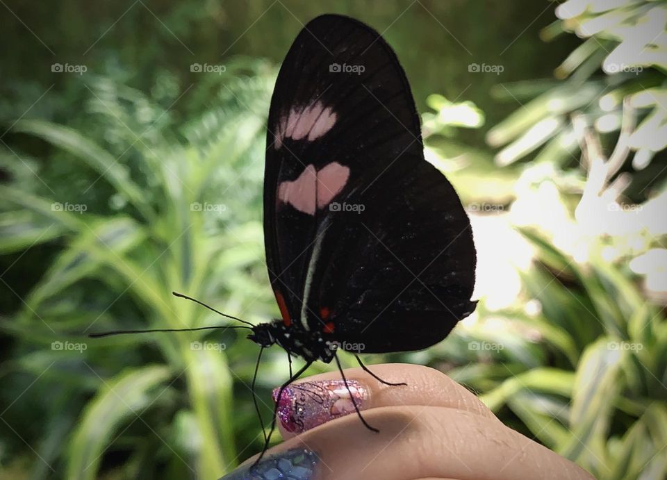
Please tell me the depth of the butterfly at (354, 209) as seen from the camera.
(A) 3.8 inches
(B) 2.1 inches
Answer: A
